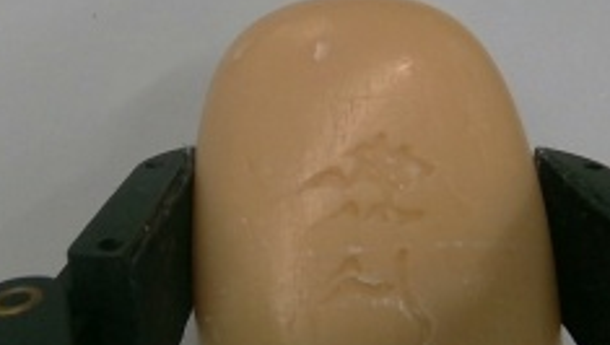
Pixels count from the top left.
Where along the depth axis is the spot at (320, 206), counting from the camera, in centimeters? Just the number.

7.7

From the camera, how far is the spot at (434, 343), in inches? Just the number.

2.9

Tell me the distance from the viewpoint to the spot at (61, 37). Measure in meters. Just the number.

0.151

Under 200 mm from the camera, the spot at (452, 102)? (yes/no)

yes

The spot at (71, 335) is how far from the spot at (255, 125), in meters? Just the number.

0.038

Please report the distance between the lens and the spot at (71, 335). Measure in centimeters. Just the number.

6.1

